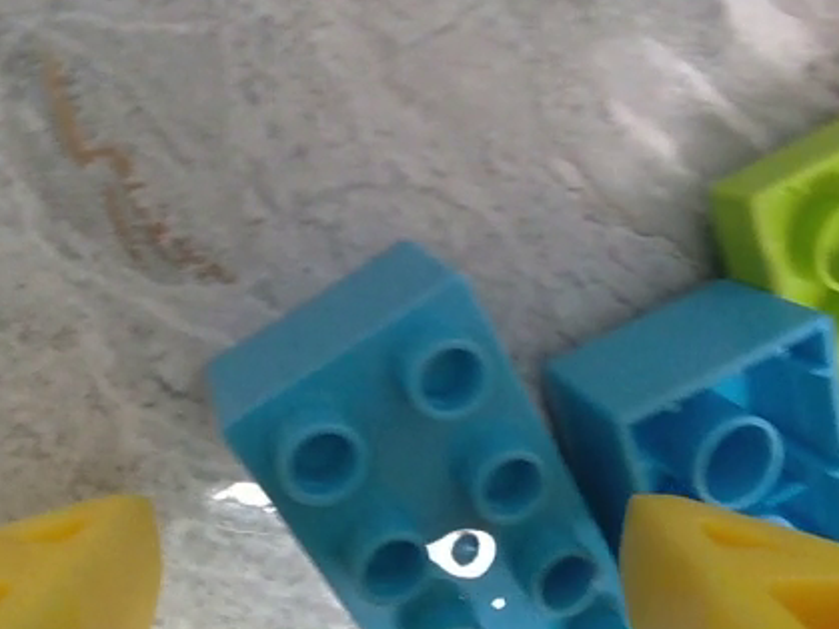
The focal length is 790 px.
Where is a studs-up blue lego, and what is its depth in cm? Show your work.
Position in the image: (379, 413)
Edge pixels: (329, 580), (550, 441)
Apparent span = sqrt((550 - 329)^2 + (580 - 441)^2) = 261 px
Actual span ≈ 3.1 cm
Depth = focal length * actual span / apparent span = 790 * 3.1 / 261 = 9.4 cm
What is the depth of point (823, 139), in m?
0.11
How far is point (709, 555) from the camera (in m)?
0.07
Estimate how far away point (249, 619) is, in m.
0.11
